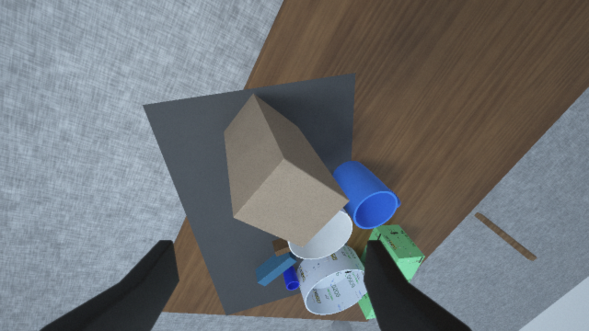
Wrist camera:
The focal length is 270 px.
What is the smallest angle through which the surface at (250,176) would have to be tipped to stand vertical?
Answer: 0 degrees
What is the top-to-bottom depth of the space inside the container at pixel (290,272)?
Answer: 0.04 m
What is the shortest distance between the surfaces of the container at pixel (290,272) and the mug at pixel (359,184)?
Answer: 0.23 m
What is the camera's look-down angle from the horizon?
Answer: 55 degrees
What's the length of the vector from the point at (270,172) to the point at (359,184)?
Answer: 0.26 m
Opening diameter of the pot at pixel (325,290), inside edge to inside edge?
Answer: 0.16 m
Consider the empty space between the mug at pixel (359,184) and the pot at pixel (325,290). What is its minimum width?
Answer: 0.16 m
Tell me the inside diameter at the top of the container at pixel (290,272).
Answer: 0.03 m
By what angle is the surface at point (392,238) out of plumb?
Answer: 0 degrees
